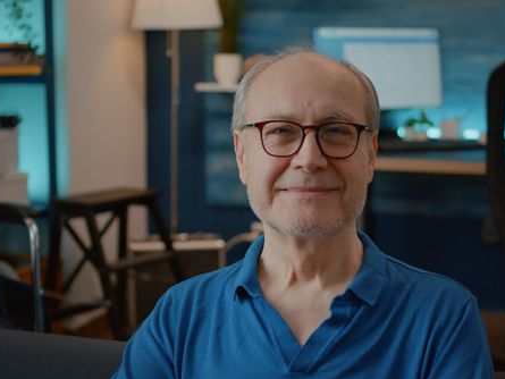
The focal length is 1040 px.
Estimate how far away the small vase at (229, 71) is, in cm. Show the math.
Endpoints: (227, 53), (227, 85)
Actual size ≈ 14.9 cm
Size in the image = 85 − 53 = 32 px
Distance = focal length × actual size ÷ size in the image = 1040 × 14.9 ÷ 32 = 484.2 cm
